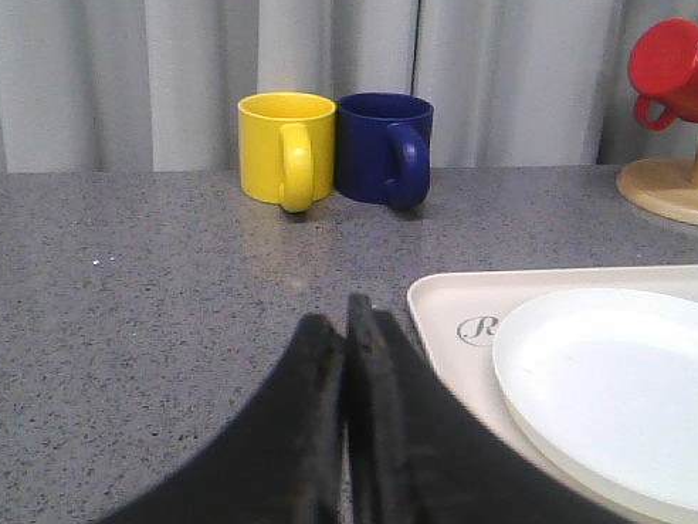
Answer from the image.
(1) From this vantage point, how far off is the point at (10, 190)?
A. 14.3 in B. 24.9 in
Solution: B
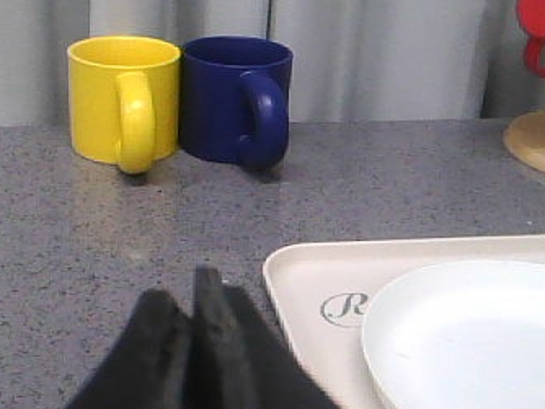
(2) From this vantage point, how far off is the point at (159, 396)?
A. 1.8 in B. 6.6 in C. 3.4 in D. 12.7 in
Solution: C
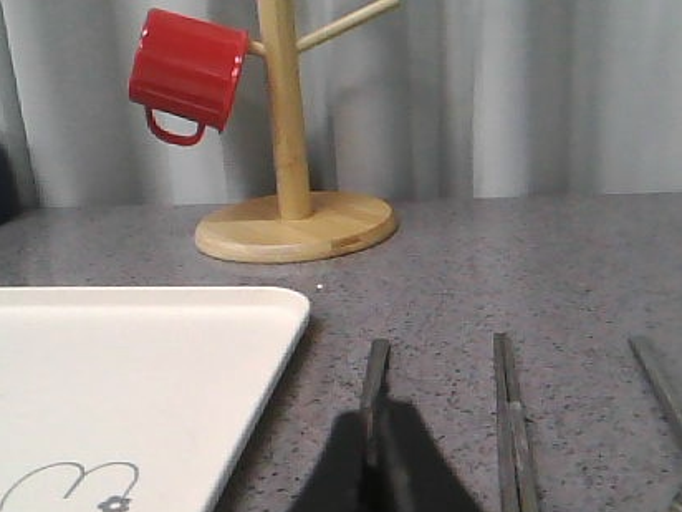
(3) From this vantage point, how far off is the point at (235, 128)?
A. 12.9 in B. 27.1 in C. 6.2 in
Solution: B
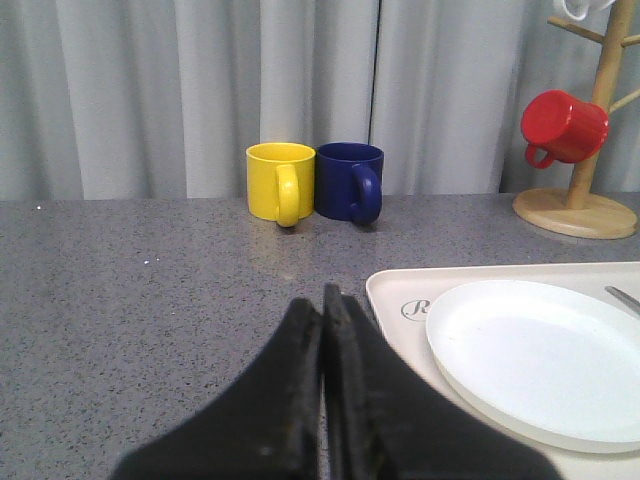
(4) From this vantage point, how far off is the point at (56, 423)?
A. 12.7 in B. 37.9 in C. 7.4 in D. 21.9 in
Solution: A
